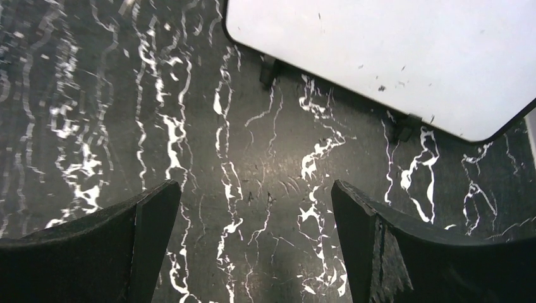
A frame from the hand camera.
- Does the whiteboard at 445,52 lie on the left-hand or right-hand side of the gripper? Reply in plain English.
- The lateral correction needed for the whiteboard at 445,52 is to the right.
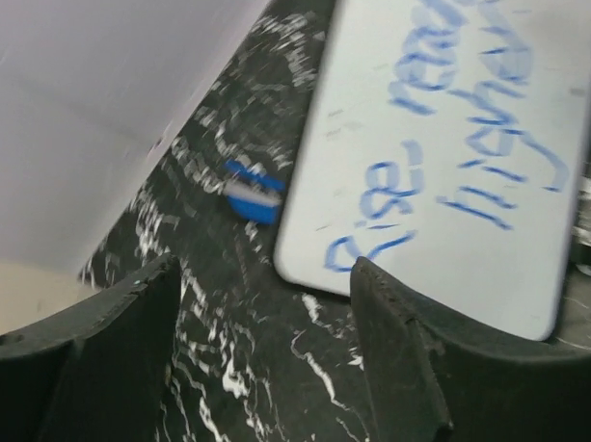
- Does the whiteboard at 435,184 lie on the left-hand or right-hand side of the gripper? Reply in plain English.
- The lateral correction needed for the whiteboard at 435,184 is to the right.
